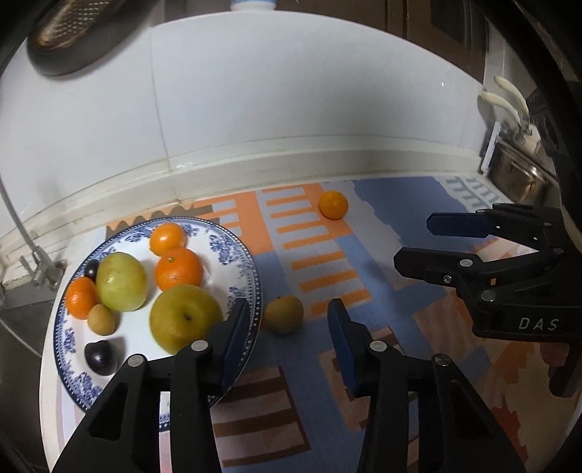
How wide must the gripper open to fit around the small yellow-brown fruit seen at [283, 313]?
2.7cm
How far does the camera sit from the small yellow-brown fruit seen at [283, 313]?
14.1cm
